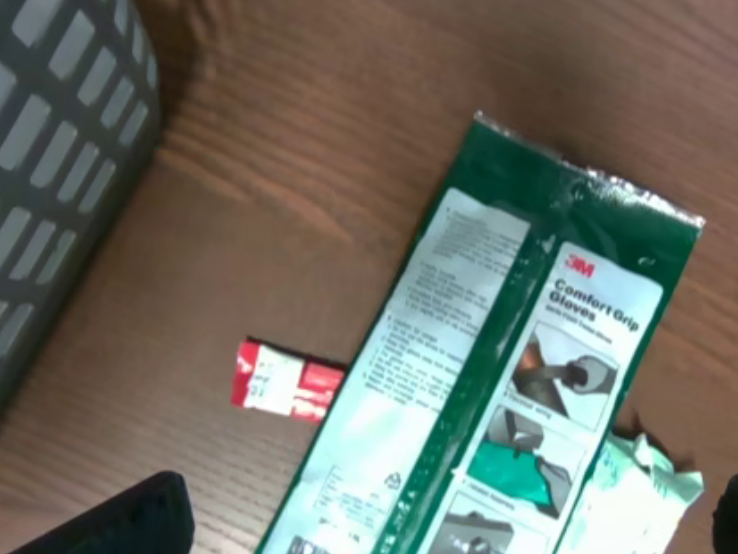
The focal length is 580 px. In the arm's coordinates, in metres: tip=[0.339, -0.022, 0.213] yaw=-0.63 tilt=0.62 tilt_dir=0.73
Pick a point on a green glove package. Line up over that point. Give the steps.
Green glove package: at (415, 535)
Going straight down, the gripper lands at: (387, 427)
Offset right in the picture ≈ 0.015 m
Offset up in the picture ≈ -0.051 m
Picture right, in the arm's axes = (cos(yaw), sin(yaw)) = (cos(-0.63), sin(-0.63)) = (0.808, -0.589)
Picture up, in the arm's axes = (-sin(yaw), cos(yaw)) = (0.589, 0.808)
Move = offset right · picture right + offset up · picture up = 0.015 · (0.808, -0.589) + (-0.051) · (0.589, 0.808) = (-0.018, -0.050) m
Goal = tip + move = (0.339, -0.022) + (-0.018, -0.050) = (0.321, -0.072) m
Length of the move = √((-0.018)² + (-0.050)²) = 0.053 m
Already lined up (within 0.02 m)? 0.053 ≥ 0.02, so no
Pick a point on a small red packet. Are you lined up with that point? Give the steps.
Small red packet: at (288, 381)
Going straight down, the gripper lands at: (387, 427)
Offset right in the picture ≈ -0.051 m
Offset up in the picture ≈ 0.023 m
Picture right, in the arm's axes = (cos(yaw), sin(yaw)) = (cos(-0.63), sin(-0.63)) = (0.808, -0.589)
Picture up, in the arm's axes = (-sin(yaw), cos(yaw)) = (0.589, 0.808)
Move = offset right · picture right + offset up · picture up = -0.051 · (0.808, -0.589) + 0.023 · (0.589, 0.808) = (-0.028, 0.049) m
Goal = tip + move = (0.339, -0.022) + (-0.028, 0.049) = (0.311, 0.027) m
Length of the move = √((-0.028)² + 0.049²) = 0.056 m
Lined up (within 0.02 m)? 0.056 ≥ 0.02, so no
